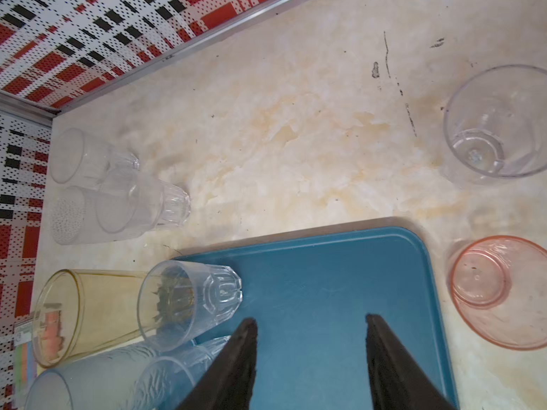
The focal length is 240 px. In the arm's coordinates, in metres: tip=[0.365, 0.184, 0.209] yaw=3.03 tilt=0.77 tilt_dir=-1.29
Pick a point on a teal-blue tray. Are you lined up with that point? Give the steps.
Teal-blue tray: at (314, 281)
Going straight down, the gripper lands at: (369, 291)
Error right in the image ≈ -0.064 m
Error up in the image ≈ 0.008 m
Image right, in the arm's axes = (cos(yaw), sin(yaw)) = (cos(3.03), sin(3.03)) = (-0.994, 0.111)
Image up, in the arm's axes = (-sin(yaw), cos(yaw)) = (-0.111, -0.994)
Move = error right × image right + error up × image up = -0.064 × (-0.994, 0.111) + 0.008 × (-0.111, -0.994) = (0.063, -0.015) m
Goal = tip + move = (0.365, 0.184) + (0.063, -0.015) = (0.428, 0.169) m
Distance to move = √(0.063² + (-0.015)²) = 0.065 m
Lined up (within 0.02 m)? 0.065 ≥ 0.02, so no
